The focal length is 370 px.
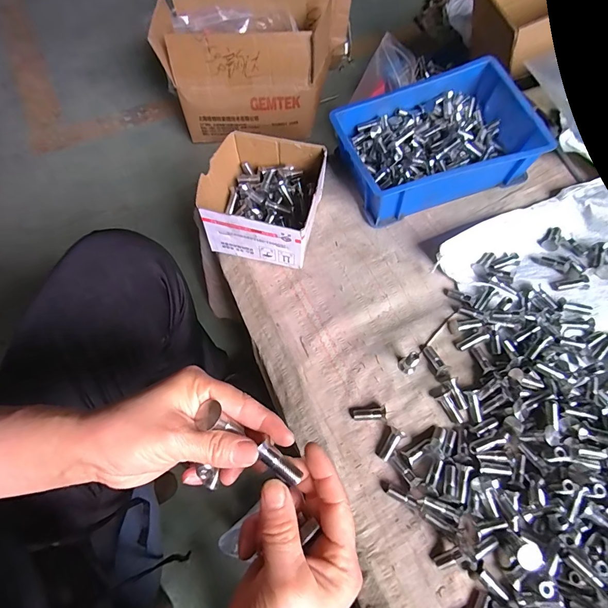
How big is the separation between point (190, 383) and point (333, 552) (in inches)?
5.27

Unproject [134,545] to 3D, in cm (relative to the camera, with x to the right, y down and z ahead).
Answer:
(-21.2, 30.2, 46.2)

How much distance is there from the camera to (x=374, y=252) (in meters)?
0.507

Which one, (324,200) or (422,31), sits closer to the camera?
(324,200)

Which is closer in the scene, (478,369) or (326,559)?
(326,559)

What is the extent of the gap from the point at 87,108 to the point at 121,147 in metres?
0.263

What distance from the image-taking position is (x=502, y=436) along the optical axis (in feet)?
1.264

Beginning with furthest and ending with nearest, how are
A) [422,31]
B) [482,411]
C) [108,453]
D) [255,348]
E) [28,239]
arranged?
[422,31] > [28,239] > [255,348] > [482,411] > [108,453]

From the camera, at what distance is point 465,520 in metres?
0.357

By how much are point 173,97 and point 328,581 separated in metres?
1.318

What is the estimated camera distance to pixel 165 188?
1.019 metres

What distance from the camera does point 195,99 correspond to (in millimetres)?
957

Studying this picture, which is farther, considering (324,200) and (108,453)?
(324,200)

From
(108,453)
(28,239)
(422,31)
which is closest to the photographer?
(108,453)

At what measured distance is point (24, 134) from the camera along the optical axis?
1.124m

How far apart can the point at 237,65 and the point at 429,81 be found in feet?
1.871

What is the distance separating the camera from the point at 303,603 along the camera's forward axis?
0.194 metres

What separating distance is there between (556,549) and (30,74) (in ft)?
5.919

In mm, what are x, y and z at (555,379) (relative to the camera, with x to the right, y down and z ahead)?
(269, 81, 395)

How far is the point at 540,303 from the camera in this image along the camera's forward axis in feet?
1.511

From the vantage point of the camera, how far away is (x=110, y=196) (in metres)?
1.018

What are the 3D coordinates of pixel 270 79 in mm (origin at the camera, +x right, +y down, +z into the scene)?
(-86, -573, 942)

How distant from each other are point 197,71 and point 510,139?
0.743m
